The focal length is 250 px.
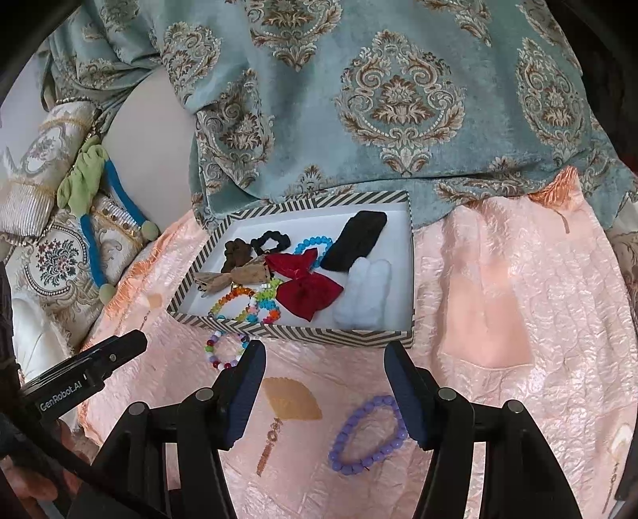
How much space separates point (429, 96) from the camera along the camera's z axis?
0.897 ft

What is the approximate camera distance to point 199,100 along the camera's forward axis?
13.21 inches

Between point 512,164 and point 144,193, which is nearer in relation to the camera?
point 512,164

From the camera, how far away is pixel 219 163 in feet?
1.373

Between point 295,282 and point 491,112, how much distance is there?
1.285 feet

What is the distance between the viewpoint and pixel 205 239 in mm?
491

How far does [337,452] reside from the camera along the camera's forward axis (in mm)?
171

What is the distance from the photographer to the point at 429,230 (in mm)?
315

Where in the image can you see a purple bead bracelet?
[367,435]

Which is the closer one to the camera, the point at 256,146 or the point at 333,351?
the point at 333,351

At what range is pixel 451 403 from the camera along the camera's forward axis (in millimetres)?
65

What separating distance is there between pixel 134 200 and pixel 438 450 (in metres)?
0.993

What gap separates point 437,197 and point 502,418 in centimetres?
34.9

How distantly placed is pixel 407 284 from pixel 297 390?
16.4 centimetres

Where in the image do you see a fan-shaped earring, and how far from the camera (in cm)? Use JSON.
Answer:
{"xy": [289, 407], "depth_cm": 21.5}

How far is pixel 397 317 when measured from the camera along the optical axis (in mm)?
240

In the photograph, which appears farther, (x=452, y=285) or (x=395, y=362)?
(x=452, y=285)

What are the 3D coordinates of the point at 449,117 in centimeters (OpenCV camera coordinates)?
(20.1, -26.0, 28.2)

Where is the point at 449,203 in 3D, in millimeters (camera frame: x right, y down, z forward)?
(184, -116, 305)
